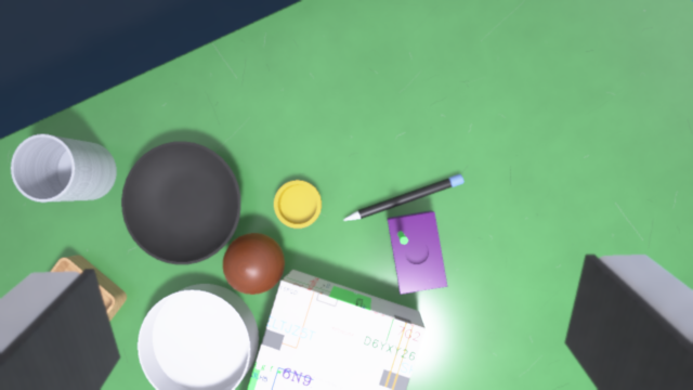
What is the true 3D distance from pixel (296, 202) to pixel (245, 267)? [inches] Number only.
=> 3.6
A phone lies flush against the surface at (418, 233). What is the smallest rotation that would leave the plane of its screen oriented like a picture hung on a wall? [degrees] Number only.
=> 90
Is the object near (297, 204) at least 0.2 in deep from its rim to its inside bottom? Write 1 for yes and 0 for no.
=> 1
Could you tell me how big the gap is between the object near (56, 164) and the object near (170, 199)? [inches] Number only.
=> 1.1
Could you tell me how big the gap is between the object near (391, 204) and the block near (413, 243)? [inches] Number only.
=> 0.3
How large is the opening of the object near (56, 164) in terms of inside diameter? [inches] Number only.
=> 2.4
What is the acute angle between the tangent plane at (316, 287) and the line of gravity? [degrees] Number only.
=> 1
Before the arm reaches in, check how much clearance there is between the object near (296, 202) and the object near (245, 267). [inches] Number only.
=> 0.8
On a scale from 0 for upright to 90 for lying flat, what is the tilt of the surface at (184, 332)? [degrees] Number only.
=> 90
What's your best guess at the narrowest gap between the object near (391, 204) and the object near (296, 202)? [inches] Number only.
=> 1.0
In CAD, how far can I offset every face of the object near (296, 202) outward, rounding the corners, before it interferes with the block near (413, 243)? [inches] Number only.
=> 2.8
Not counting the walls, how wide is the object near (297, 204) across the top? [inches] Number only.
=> 1.7
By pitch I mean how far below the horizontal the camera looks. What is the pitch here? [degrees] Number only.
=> 86
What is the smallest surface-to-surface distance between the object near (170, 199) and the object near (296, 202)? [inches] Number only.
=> 1.3
